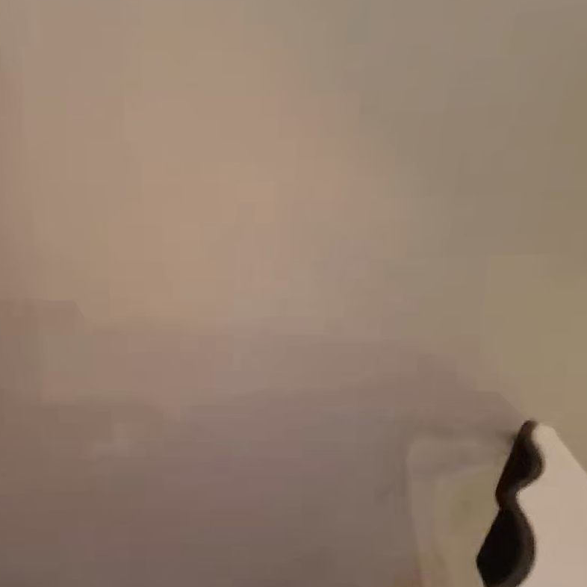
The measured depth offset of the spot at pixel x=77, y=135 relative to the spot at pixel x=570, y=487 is five centimetres.
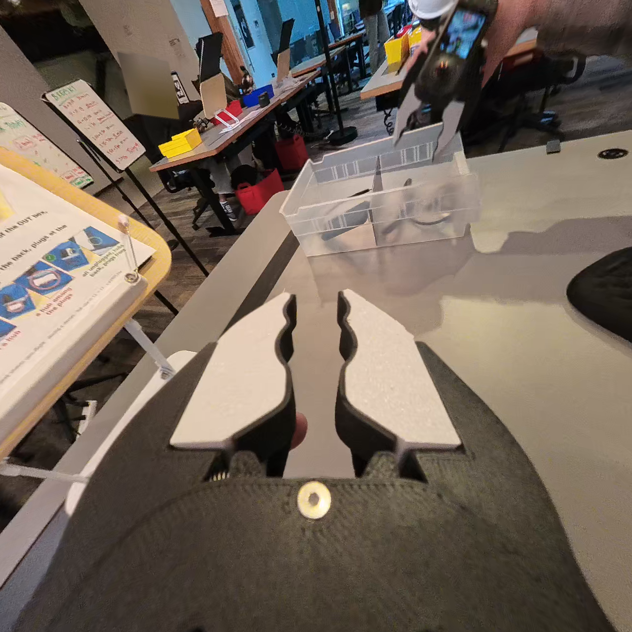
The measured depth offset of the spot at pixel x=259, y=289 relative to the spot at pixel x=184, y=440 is forty-two centimetres.
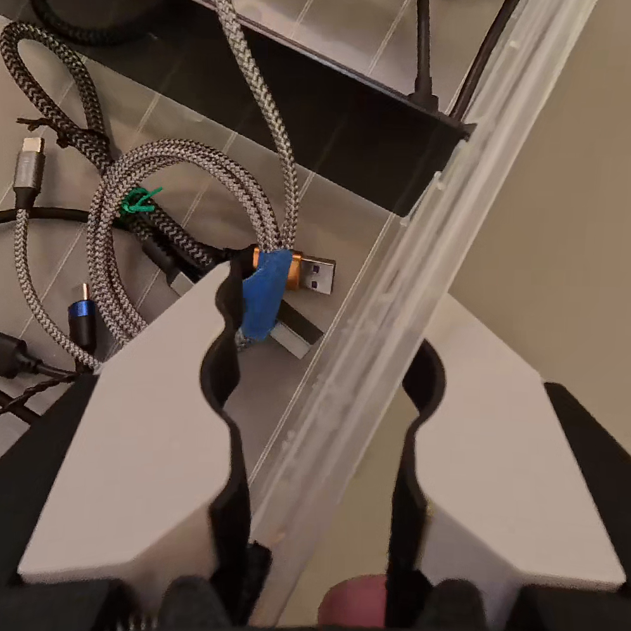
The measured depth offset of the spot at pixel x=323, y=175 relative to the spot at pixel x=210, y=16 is seven centimetres.
